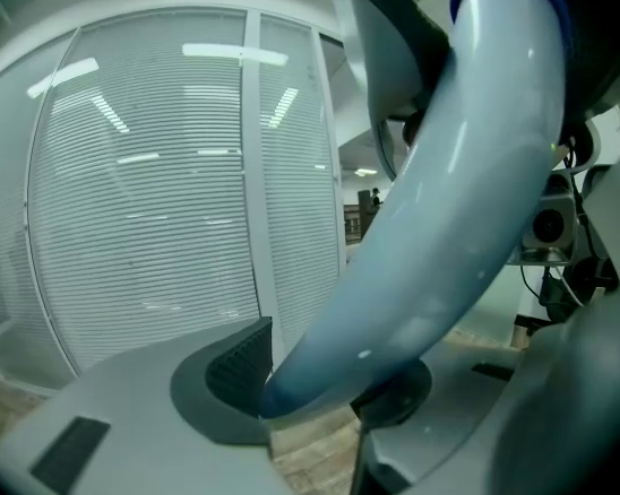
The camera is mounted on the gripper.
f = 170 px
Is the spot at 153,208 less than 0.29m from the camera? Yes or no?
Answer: No
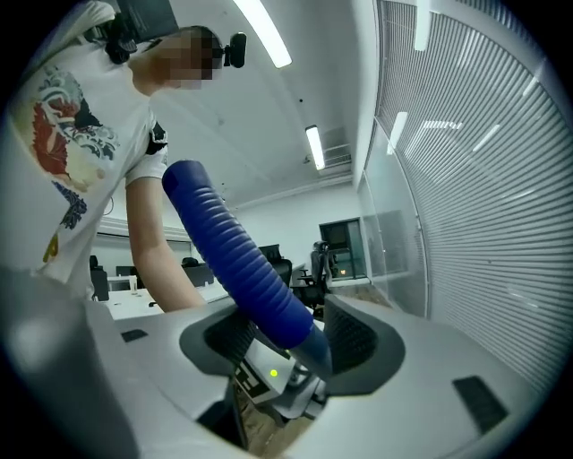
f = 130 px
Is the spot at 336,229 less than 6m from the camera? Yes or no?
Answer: Yes
